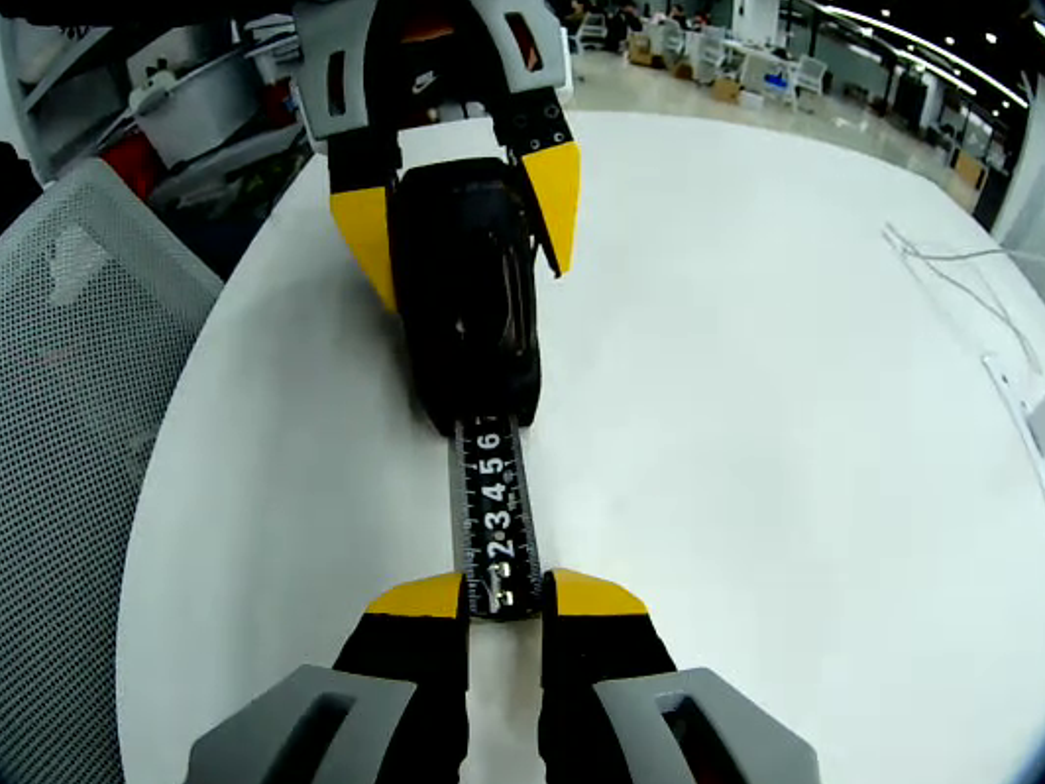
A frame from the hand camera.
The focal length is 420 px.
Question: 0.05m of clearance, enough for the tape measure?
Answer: Yes

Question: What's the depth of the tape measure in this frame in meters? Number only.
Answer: 0.137

